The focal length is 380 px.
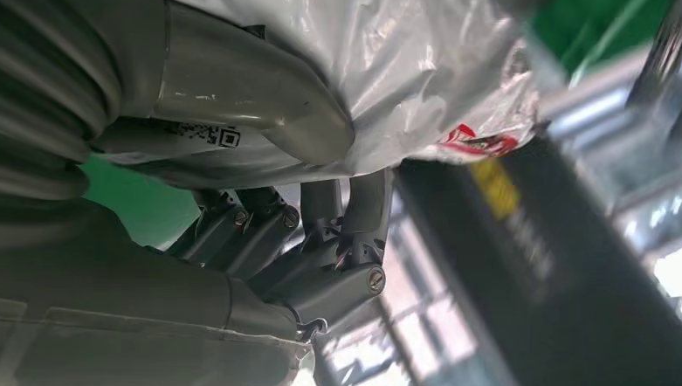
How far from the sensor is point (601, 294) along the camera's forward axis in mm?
308

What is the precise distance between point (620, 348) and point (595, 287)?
0.164ft

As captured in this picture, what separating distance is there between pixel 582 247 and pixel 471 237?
96 mm

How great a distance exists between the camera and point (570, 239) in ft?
1.067

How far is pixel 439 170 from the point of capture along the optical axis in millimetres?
358

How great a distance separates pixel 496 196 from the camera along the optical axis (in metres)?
0.344

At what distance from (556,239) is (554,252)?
0.012m

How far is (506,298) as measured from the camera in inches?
12.43

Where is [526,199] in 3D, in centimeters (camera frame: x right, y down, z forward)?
(17.1, 0.6, 34.0)

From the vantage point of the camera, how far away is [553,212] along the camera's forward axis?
334mm

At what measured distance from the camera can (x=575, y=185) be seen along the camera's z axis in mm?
341

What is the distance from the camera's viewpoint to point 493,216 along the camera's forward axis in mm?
338

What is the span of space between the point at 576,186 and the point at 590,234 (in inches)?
1.80

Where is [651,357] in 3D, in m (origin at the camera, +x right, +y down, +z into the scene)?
(0.250, 0.132, 0.289)

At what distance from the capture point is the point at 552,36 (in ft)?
1.627

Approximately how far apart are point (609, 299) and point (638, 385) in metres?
0.066

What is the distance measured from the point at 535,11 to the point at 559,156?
267 millimetres

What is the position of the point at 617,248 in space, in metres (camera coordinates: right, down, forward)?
(0.243, 0.049, 0.319)
